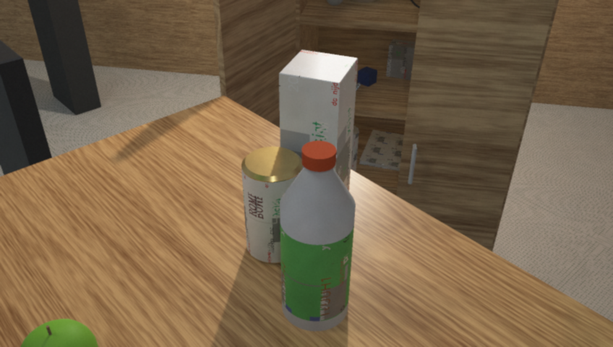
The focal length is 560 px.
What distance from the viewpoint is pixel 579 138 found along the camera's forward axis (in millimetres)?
2633

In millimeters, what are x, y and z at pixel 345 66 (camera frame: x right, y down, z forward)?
(42, -114, 598)

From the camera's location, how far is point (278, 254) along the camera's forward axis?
635 millimetres

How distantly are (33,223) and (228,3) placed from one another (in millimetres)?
556

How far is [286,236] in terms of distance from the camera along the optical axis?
1.689 ft

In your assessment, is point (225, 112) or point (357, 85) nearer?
point (225, 112)

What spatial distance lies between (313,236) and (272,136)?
1.326ft

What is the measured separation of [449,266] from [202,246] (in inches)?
11.36

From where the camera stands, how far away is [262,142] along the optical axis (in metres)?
0.87

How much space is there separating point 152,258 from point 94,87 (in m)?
2.34

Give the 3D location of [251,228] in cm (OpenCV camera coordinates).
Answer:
(-6.1, 6.1, 62.6)

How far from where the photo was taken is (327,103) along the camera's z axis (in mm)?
582

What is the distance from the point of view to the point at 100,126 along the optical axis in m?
2.68

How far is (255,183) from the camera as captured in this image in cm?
58.4

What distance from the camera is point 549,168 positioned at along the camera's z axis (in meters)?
2.42

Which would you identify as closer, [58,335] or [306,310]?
[58,335]

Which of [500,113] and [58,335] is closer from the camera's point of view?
[58,335]

